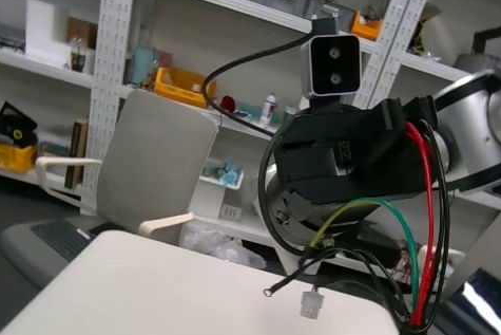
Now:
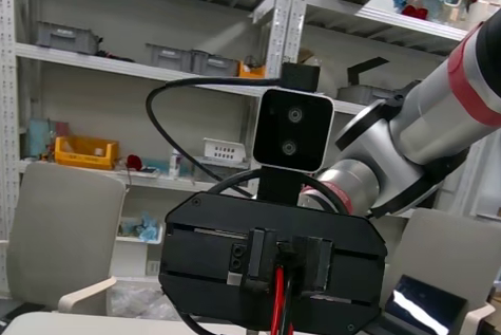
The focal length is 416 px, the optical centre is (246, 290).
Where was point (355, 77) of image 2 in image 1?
[482, 44]
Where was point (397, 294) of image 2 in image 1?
[467, 286]
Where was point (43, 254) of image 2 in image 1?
[132, 179]
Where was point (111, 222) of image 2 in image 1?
[197, 160]
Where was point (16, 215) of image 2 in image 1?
[113, 138]
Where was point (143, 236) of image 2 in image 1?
[224, 179]
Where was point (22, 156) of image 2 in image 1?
[125, 82]
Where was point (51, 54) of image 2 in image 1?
out of view
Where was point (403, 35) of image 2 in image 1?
out of view
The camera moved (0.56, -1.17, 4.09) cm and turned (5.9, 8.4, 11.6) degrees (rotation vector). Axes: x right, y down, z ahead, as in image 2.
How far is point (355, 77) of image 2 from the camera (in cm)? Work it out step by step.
Same point in image 1: (482, 44)
Lens distortion: small
With the camera's turn undone = (482, 44) rotated by (-5.9, -8.4, -11.6) degrees = (354, 79)
Shift in y = 79 - 77 = 2 px, too small to triangulate
Depth by eye ~ 267.2 cm
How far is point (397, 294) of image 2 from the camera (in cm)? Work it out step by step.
Same point in image 1: (467, 286)
Lens distortion: small
With the camera's turn undone = (467, 286) rotated by (-5.9, -8.4, -11.6) degrees = (393, 292)
Shift in x = 393 - 397 = -4 px, too small to triangulate
Depth by eye ~ 190.4 cm
